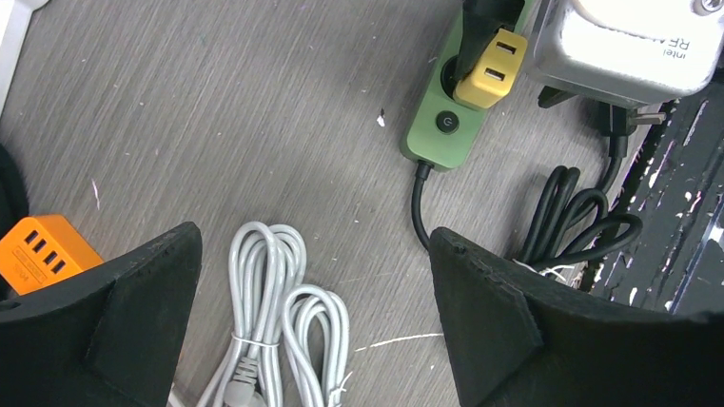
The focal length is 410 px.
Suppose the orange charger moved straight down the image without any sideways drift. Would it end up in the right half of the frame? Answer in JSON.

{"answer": "no"}

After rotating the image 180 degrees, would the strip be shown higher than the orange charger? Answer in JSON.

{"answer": "no"}

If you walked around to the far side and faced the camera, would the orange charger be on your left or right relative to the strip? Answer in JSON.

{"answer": "right"}

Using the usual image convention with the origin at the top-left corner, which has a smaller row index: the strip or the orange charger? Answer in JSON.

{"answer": "the strip"}

